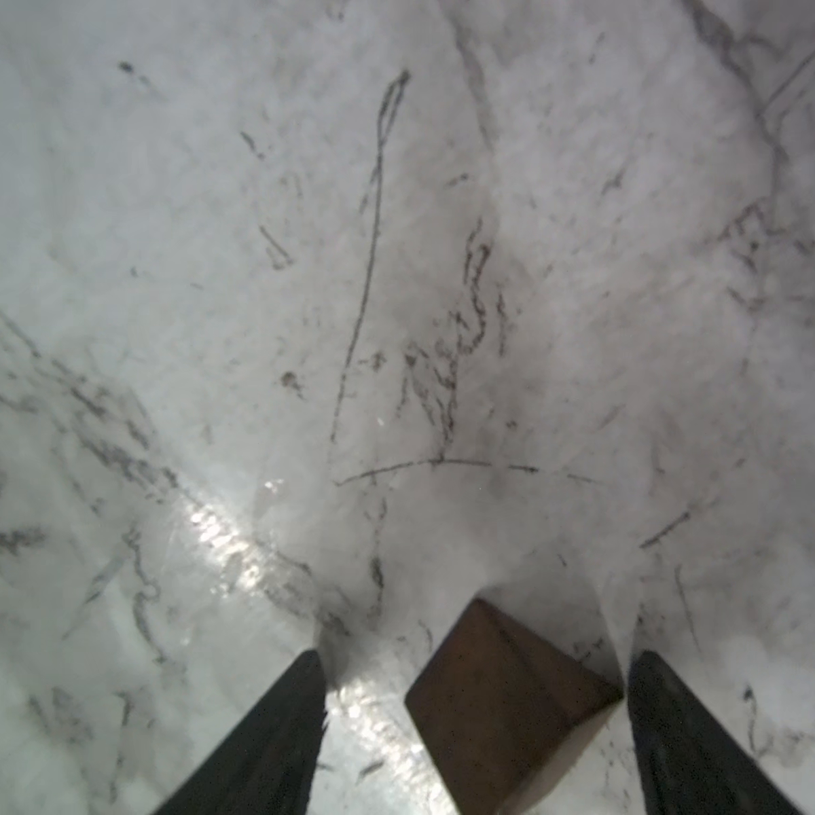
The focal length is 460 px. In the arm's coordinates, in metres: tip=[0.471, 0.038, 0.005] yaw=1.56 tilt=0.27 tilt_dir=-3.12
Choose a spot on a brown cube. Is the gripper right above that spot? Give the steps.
Brown cube: pixel (505, 703)
Going straight down, the gripper lands at: (469, 682)
Gap right in the picture ~ 0.007 m
Gap up in the picture ~ 0.002 m
Picture right, in the arm's axes = (cos(yaw), sin(yaw)) = (cos(1.56), sin(1.56)) = (0.011, 1.000)
Picture up, in the arm's axes = (-sin(yaw), cos(yaw)) = (-1.000, 0.011)
Move = gap right * picture right + gap up * picture up = 0.007 * (0.011, 1.000) + 0.002 * (-1.000, 0.011) = (-0.002, 0.007) m
Goal = tip + move = (0.471, 0.038) + (-0.002, 0.007) = (0.469, 0.045) m
Length of the move = sqrt((-0.002)**2 + 0.007**2) = 0.007 m
Lined up (within 0.02 m)? 0.007 < 0.02, so yes
